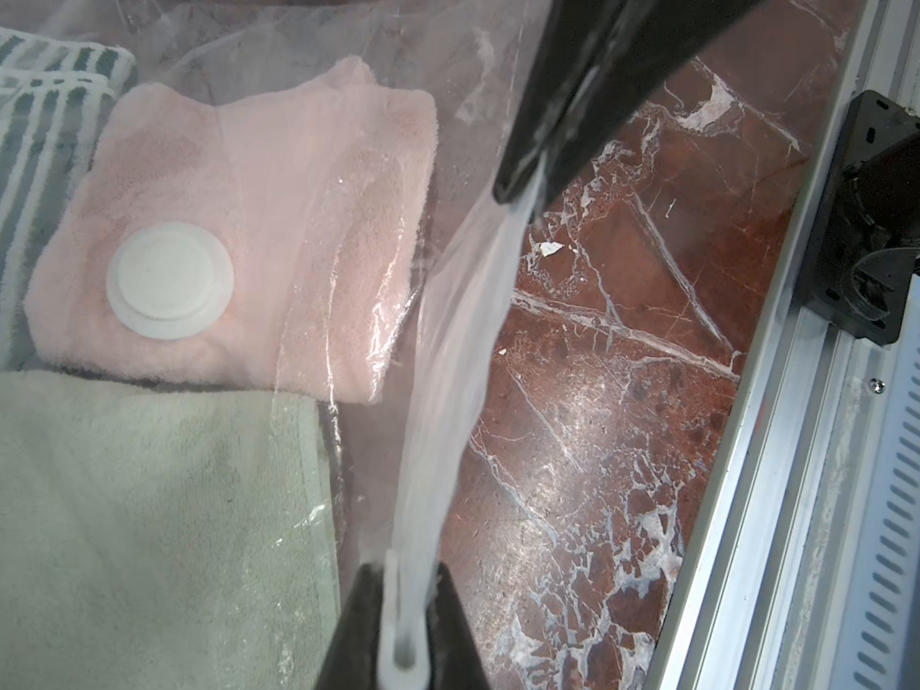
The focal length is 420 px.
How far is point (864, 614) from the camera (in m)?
0.25
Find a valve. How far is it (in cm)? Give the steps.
Position in the image: (170, 281)
Edge pixels: (169, 222), (169, 340)
Apparent span = 340 - 222 = 118 px
Actual span ~ 5.0 cm
Depth = focal length * actual span / apparent span = 420 * 5.0 / 118 = 17.8 cm
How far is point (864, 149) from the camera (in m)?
0.32
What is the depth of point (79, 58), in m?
0.25
